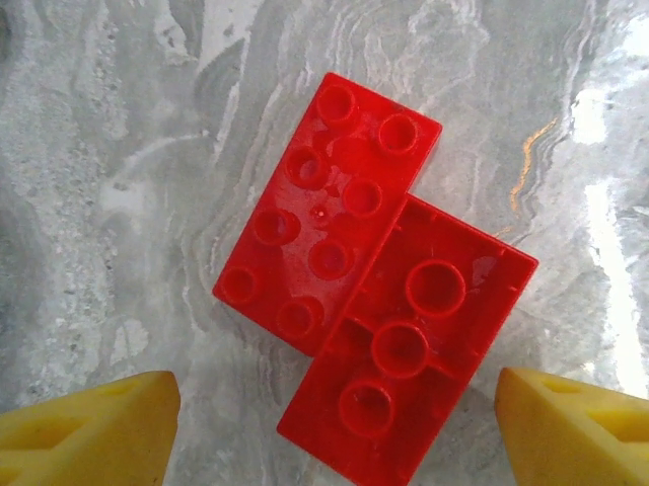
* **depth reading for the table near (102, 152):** 13.2 cm.
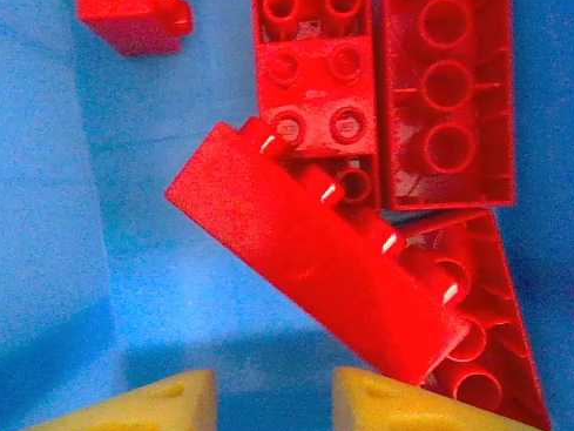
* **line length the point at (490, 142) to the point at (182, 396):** 10.1 cm.
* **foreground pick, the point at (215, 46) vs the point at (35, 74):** The point at (35, 74).
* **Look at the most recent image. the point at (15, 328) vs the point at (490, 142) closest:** The point at (15, 328).
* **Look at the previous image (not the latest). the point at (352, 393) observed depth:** 9.2 cm.
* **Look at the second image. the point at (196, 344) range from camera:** 14.8 cm.
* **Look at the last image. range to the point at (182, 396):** 7.6 cm.
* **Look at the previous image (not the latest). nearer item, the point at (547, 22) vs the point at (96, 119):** The point at (547, 22).
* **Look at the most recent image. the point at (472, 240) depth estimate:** 13.1 cm.
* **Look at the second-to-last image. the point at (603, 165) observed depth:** 10.1 cm.
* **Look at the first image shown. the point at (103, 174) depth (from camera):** 13.1 cm.
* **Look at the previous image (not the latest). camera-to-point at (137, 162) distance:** 12.9 cm.
